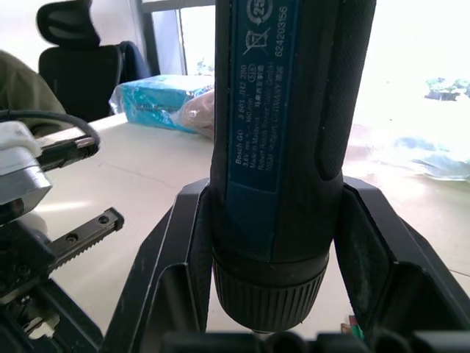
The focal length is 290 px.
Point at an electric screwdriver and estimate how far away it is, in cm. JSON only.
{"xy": [291, 55], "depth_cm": 5.7}
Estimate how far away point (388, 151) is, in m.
0.40
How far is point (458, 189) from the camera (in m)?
0.33
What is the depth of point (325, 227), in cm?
7.5
